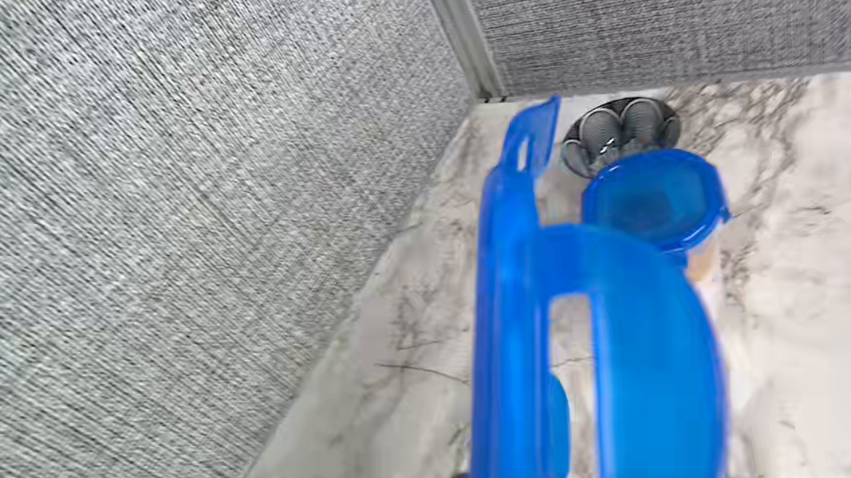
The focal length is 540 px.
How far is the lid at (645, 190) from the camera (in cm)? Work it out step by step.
Actual span ≈ 7.8 cm
Edges: (600, 173), (723, 219)
Span in pixels = √((723 - 600)² + (219 - 173)²) = 131 px
Depth = focal length · actual span / span in pixels = 540 · 7.8 / 131 = 32.2 cm
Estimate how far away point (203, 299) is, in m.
0.496
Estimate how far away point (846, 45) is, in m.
0.593
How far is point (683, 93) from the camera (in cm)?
60.2
